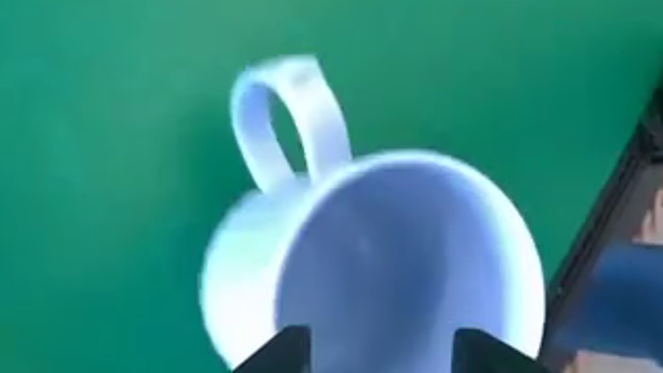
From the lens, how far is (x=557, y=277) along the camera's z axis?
1.122ft

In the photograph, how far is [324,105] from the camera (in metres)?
0.193

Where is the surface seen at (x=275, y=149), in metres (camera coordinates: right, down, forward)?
(-0.019, -0.012, 0.237)

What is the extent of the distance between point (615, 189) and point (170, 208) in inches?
9.11

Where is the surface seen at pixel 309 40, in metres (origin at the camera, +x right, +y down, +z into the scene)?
(-0.009, -0.059, 0.283)

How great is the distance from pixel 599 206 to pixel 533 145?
5.2 centimetres

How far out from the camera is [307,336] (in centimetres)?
10.1

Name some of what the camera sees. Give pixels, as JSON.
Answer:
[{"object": "pale mug", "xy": [370, 302]}]

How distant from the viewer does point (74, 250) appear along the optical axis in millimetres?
244

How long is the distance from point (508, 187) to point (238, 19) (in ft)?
0.498

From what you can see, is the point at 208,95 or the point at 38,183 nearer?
the point at 38,183

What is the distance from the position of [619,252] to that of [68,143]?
278mm

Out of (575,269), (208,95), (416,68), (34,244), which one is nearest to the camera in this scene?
(34,244)

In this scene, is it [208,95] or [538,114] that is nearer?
[208,95]

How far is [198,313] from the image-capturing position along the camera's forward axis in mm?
263

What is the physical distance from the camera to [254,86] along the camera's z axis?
216 millimetres

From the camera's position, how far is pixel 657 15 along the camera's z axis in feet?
1.212

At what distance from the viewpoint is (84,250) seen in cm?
24.5
